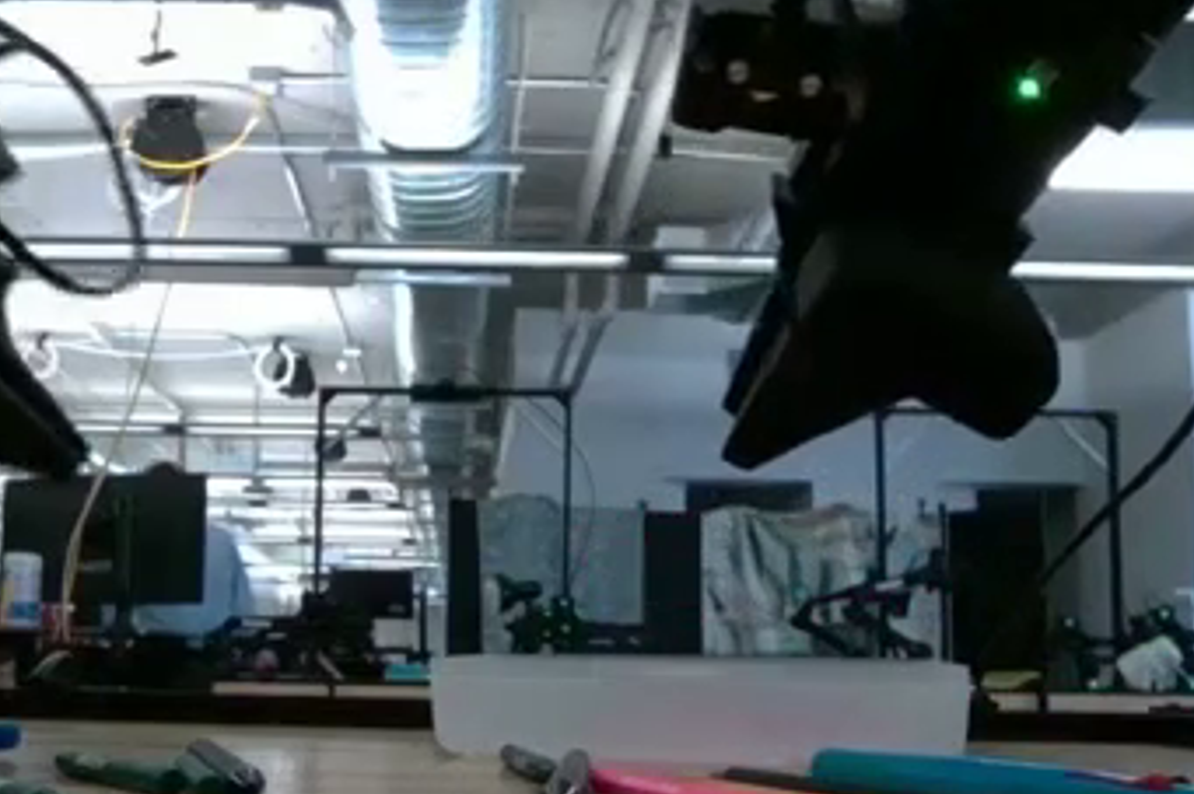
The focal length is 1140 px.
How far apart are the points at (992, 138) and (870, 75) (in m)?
0.035
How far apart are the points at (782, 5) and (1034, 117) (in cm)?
7.4
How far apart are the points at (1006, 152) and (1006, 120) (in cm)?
0.8
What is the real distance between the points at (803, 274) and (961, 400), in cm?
5.0
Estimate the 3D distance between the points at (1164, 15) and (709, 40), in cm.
10.8
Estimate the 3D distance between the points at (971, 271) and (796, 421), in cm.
8.7
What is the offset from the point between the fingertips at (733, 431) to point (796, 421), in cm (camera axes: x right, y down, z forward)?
1.0, 0.1, -3.6
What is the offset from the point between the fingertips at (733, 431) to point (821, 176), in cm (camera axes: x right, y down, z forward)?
2.0, -7.7, -2.9
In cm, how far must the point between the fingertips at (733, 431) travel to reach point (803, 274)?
10.6
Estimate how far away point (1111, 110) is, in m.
0.289
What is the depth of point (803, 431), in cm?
35.5
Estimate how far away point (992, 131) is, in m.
0.293
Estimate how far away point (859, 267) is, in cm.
26.0
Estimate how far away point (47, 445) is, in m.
0.428
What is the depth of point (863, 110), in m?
0.297
